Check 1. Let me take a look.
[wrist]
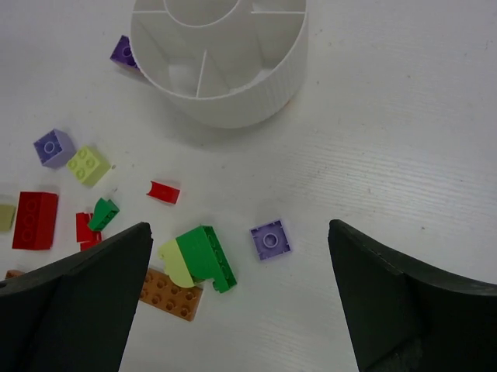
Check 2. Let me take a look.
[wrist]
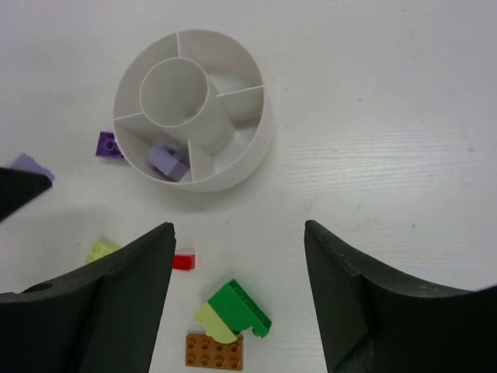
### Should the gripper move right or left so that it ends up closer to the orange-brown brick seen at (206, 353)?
Left.

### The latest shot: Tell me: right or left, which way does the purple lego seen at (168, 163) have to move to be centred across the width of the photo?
Right.

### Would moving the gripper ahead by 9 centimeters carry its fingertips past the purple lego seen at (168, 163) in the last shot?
No.

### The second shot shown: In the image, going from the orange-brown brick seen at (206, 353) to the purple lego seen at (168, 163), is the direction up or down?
Up.

